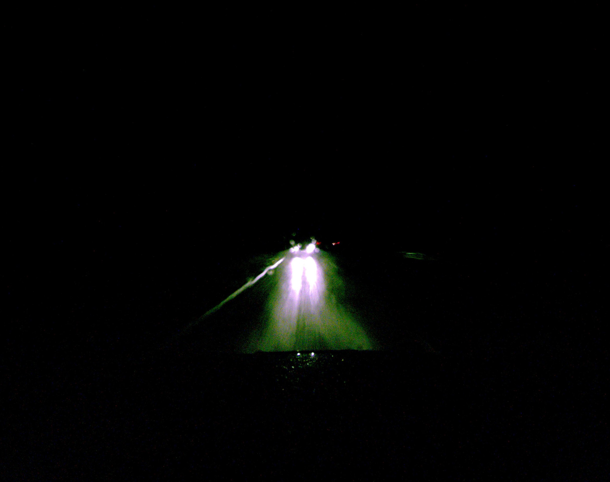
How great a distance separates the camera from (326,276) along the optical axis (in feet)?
32.8

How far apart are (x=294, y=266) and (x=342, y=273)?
13.9 feet

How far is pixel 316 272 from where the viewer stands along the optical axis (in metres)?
11.2

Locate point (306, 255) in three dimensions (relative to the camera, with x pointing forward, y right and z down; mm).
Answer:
(24614, 56, 1388)

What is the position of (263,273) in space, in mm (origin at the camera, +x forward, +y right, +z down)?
(10668, -2117, 1500)

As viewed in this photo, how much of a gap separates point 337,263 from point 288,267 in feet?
12.0

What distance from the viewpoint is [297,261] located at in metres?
17.7

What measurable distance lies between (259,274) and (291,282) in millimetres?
2322

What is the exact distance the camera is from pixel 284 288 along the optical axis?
7.75 metres

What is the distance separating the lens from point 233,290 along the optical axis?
6.78 metres

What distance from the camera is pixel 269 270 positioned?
11.9m

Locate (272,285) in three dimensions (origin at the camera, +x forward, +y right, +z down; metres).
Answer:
(8.43, -1.32, 1.65)

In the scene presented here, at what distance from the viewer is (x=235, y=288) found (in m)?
7.14

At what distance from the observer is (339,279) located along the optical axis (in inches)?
366

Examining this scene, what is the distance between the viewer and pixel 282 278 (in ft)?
32.6

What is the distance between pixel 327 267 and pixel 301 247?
11397 millimetres
